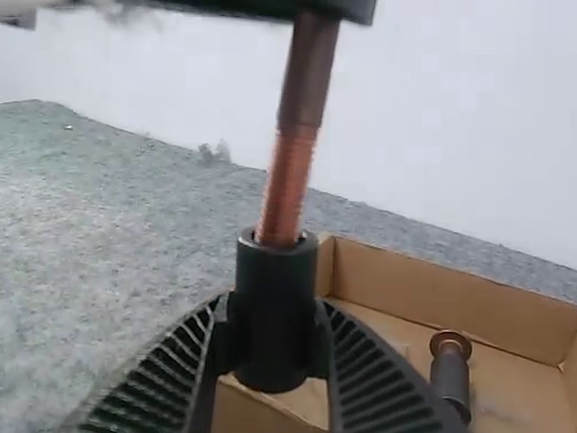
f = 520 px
the shank at column 294, row 144 camera range ... 10.7 centimetres.
the black cylindrical sleeve at column 274, row 293 depth from viewpoint ... 11.2 centimetres.
the shank at column 294, row 144 to the spot at column 513, row 199 dist ... 33.1 centimetres.
estimated depth of the spot at column 560, row 350 ... 27.6 centimetres.
camera proximity the spot at column 425, row 80 vs the spot at column 4, row 140 ... The spot at column 425, row 80.
farther object (the spot at column 168, row 380 | the spot at column 513, row 199) ... The spot at column 513, row 199.
the spot at column 361, row 406 depth (from camera) ... 8.8 centimetres.
